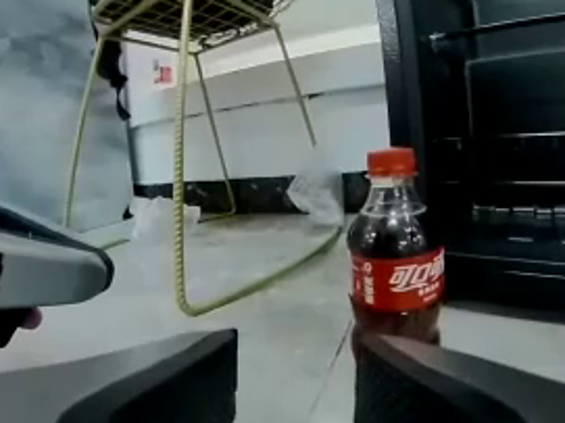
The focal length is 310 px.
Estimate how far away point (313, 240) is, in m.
0.574
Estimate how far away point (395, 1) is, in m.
0.275
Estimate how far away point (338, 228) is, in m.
0.612
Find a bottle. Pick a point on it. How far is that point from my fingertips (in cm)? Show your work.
Where the fingertips would meet: at (277, 330), depth ~ 10.7 cm
Bottle: at (395, 257), depth ~ 17.7 cm
Forward = object depth - fingertip depth = 17.7 - 10.7 = 7.0 cm
Right of the fingertips ~ 6.4 cm
Down from the fingertips ~ -0.9 cm
Distance = sqrt(forward**2 + right**2 + down**2) = sqrt(7.0**2 + 6.4**2 + (-0.9)**2) = 9.5 cm
